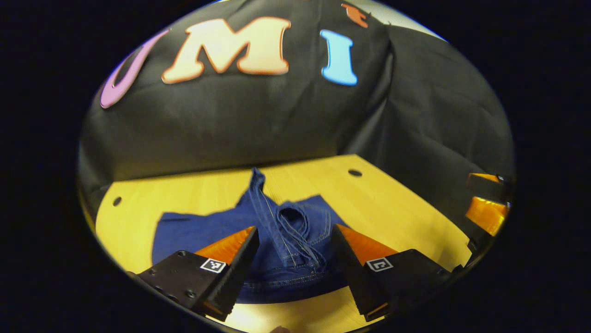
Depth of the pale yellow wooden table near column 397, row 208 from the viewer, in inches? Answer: Somewhere near 13 in.
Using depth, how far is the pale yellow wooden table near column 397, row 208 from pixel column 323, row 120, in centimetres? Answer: Close to 40 cm.
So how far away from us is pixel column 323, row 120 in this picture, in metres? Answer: Its depth is about 0.49 m.
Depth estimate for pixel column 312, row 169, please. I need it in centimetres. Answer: Depth: 51 cm.
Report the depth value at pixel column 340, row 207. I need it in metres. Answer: 0.34 m from the camera.
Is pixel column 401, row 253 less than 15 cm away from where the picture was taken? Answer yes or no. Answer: yes
